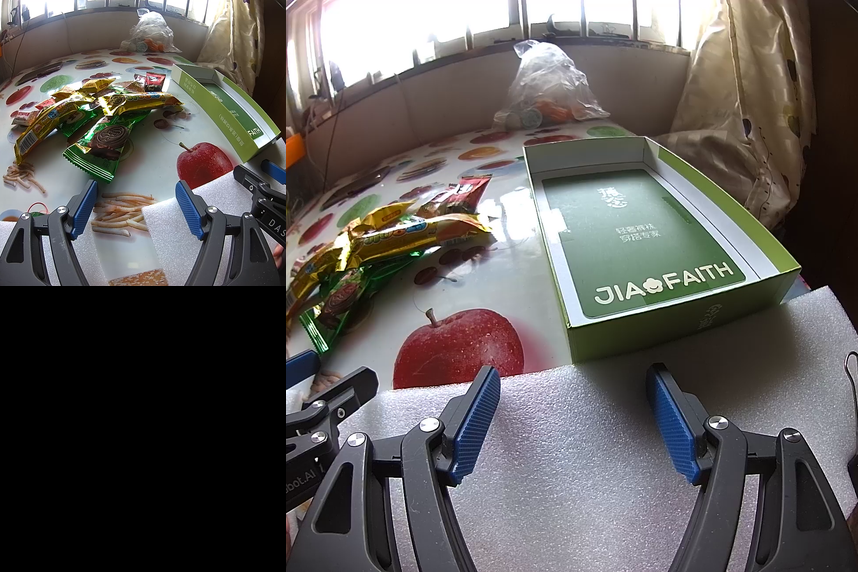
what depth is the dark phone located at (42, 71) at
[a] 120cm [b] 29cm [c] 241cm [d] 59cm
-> b
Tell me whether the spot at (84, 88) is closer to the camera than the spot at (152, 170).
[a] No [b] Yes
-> a
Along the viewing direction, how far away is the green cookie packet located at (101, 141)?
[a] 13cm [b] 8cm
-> a
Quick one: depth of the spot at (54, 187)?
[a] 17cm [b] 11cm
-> b
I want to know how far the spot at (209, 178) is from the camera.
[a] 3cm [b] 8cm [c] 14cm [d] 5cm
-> c
